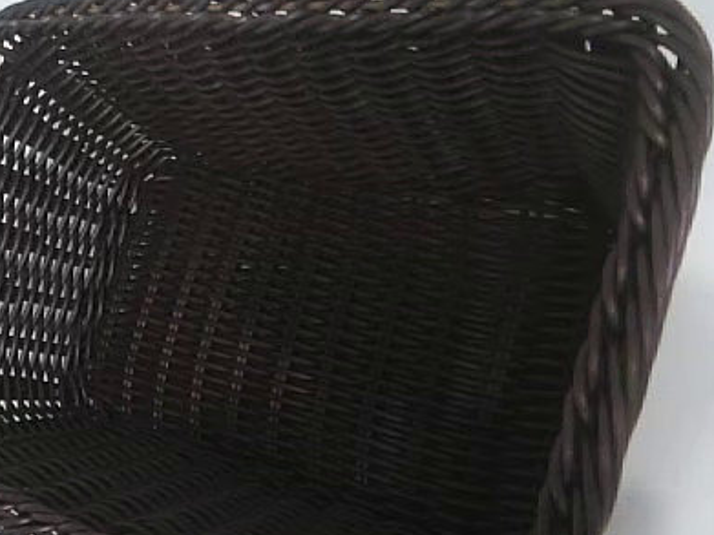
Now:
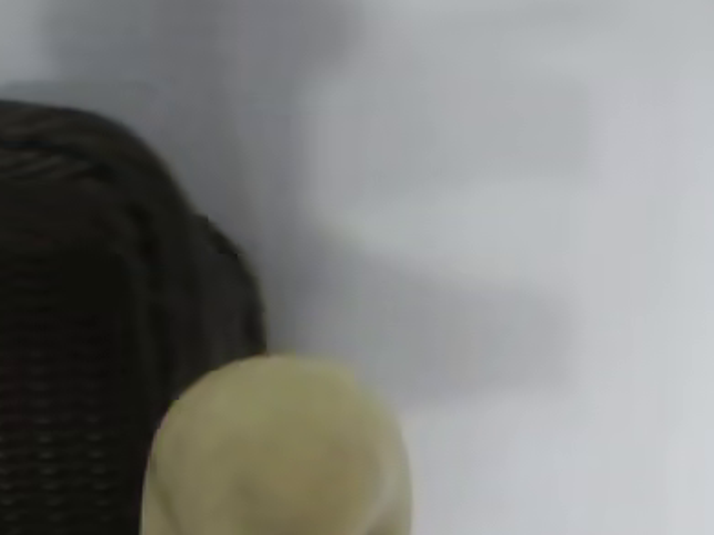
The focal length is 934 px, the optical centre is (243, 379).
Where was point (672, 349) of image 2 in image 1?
out of view
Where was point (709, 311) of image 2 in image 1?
out of view
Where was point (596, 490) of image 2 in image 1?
out of view
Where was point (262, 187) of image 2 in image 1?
hidden
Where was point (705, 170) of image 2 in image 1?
out of view
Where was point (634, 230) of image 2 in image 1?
out of view
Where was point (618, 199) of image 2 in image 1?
out of view
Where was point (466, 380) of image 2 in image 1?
out of view
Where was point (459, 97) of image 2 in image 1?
out of view
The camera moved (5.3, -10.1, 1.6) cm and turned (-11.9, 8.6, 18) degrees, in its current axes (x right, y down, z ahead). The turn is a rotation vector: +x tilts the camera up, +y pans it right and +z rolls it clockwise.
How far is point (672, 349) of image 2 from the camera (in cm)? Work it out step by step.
Same point in image 1: out of view, so can't triangulate
Depth ≈ 24.4 cm
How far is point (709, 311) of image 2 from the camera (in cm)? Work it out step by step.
Same point in image 1: out of view, so can't triangulate
Depth ≈ 24.0 cm
